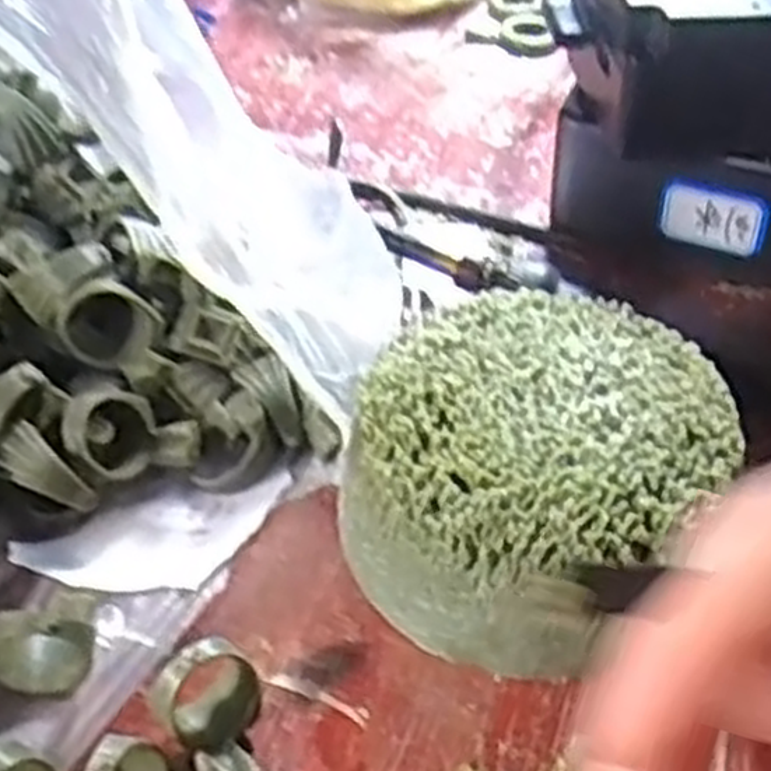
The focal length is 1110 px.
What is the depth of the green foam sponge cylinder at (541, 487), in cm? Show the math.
Edge pixels: (341, 469), (742, 469)
Real size ≈ 11.0 cm
Apparent size = 742 − 341 = 401 px
Depth = focal length × real size ÷ apparent size = 1110 × 11.0 ÷ 401 = 30.4 cm
